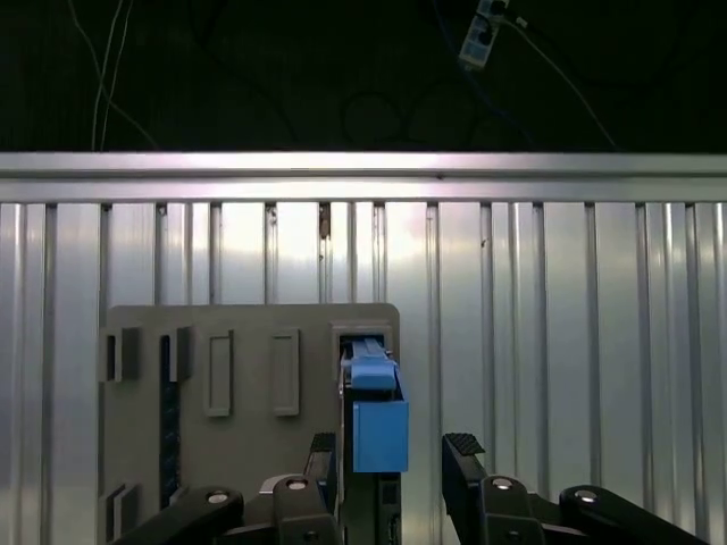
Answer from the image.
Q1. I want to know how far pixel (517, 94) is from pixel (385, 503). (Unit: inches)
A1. It's about 48.4 in.

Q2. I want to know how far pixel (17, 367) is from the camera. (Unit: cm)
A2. It's roughly 32.1 cm from the lens.

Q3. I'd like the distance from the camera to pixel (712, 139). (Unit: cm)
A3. I'd estimate 120.4 cm.

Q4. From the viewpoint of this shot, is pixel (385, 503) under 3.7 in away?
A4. no

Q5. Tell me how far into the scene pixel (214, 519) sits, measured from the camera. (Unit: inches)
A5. That's 4.1 in.

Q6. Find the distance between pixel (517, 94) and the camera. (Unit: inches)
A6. Somewhere near 46.6 in.

